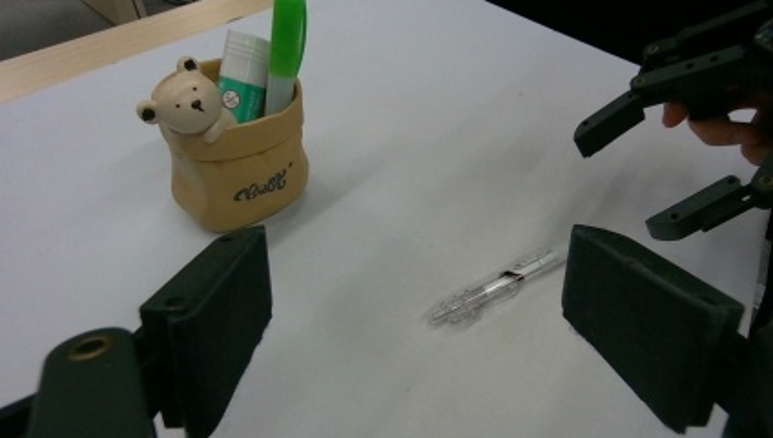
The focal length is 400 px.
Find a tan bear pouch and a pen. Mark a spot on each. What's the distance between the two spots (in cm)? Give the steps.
Tan bear pouch: at (239, 177), depth ≈ 21.6 cm
Pen: at (288, 20), depth ≈ 18.7 cm
Difference across the image ≈ 7.9 cm
Depth difference = 21.6 - 18.7 = 2.9 cm
Straight-line distance = sqrt(difference across the image^2 + depth difference^2) = sqrt(7.9^2 + 2.9^2) = 8.4 cm
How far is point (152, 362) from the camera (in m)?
0.064
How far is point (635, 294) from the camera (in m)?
0.076
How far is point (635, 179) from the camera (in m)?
0.324
